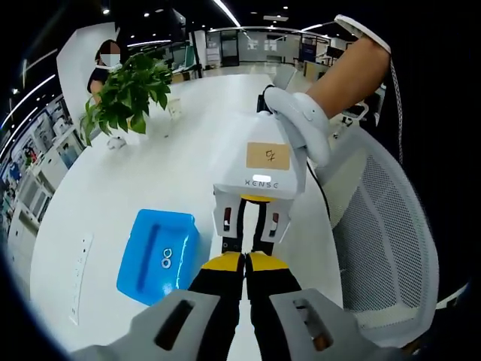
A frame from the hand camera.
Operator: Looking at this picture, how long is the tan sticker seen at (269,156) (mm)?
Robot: 25 mm
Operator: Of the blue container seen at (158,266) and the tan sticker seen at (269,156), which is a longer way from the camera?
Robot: The blue container
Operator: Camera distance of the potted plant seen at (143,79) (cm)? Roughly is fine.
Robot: 35 cm
